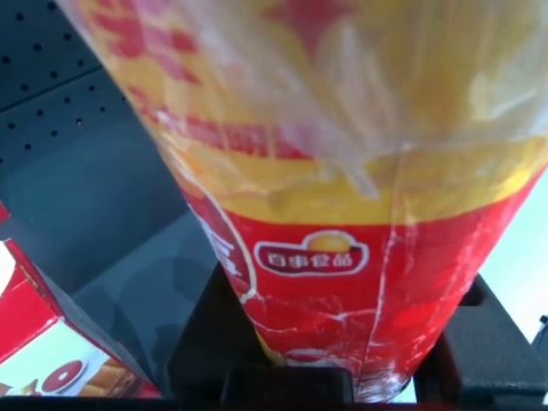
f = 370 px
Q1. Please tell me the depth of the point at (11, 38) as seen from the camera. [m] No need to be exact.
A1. 0.30 m

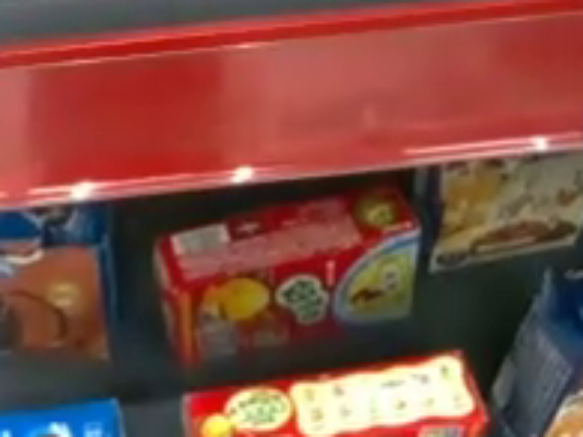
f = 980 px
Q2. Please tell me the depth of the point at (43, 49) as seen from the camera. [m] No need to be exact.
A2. 0.21 m

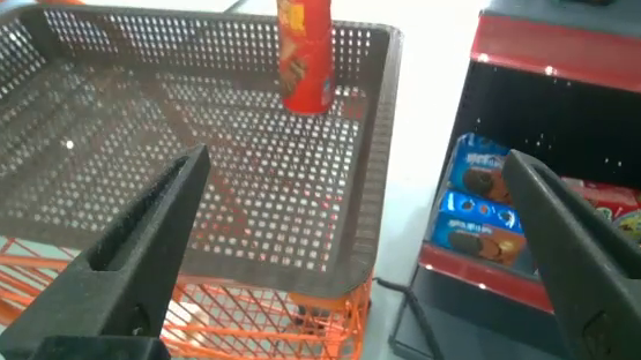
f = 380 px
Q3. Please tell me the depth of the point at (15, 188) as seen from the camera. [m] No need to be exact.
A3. 0.40 m

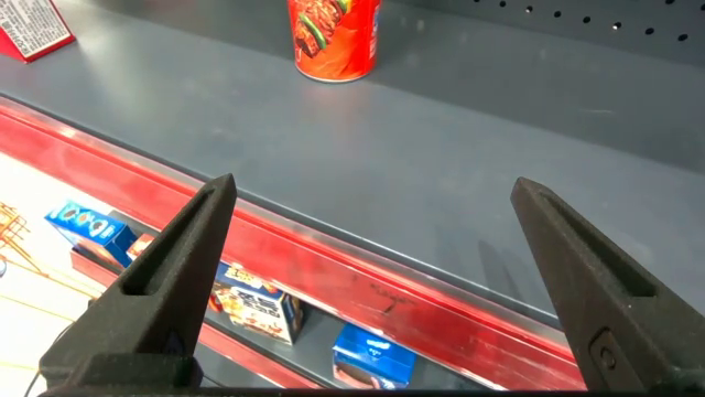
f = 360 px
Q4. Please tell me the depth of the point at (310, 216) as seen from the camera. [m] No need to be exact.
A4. 0.18 m

